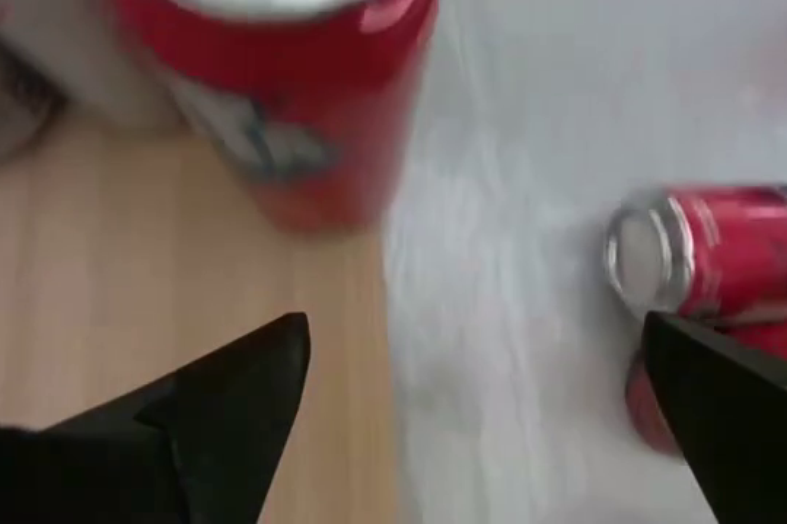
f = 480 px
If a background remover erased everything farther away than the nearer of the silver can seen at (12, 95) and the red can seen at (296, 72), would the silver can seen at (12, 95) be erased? yes
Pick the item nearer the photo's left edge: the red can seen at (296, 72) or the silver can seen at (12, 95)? the silver can
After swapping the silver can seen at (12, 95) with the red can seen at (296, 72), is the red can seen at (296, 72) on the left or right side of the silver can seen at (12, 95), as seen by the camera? left
